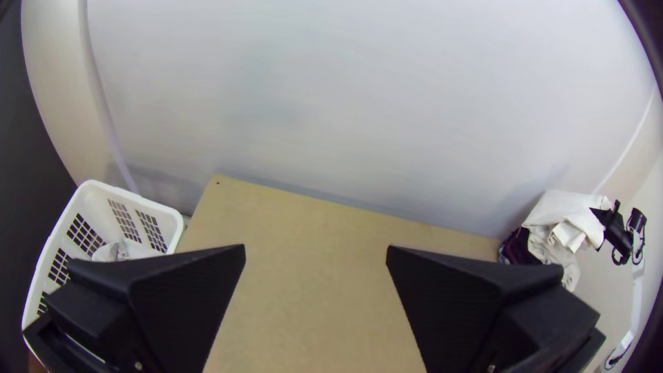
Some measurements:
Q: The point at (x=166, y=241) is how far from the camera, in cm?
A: Depth: 57.1 centimeters.
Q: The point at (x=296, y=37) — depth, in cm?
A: Close to 36.2 centimeters.
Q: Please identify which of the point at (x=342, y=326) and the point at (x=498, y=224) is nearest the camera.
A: It's the point at (x=342, y=326).
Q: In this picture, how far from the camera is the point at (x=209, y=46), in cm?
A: Around 37.3 centimeters.
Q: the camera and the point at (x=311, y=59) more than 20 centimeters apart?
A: yes
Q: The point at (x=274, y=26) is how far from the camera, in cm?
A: Around 34.5 centimeters.
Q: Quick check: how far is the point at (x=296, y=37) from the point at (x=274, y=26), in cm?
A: Straight line: 4.6 centimeters.
